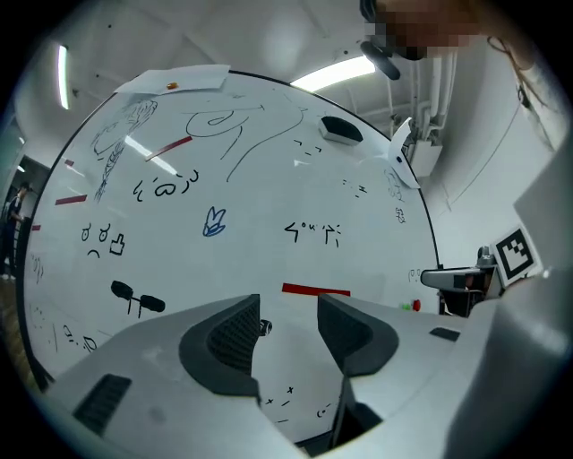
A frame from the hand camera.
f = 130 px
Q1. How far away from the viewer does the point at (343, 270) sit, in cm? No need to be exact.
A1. Roughly 19 centimetres.

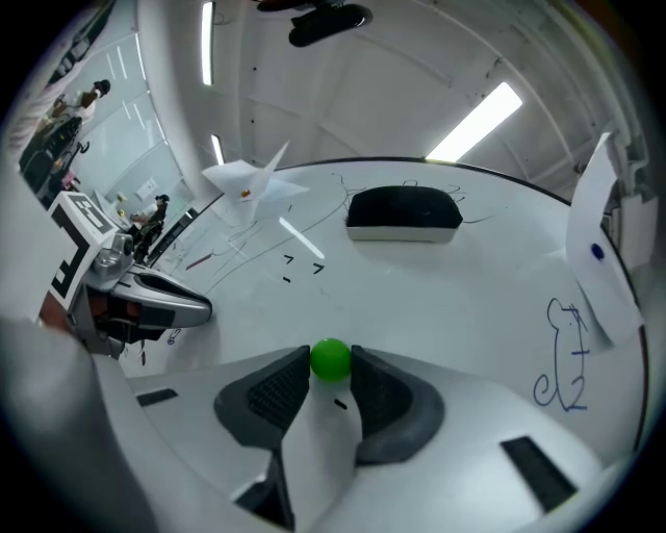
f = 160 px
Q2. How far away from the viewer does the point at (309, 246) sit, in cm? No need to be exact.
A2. Roughly 19 centimetres.

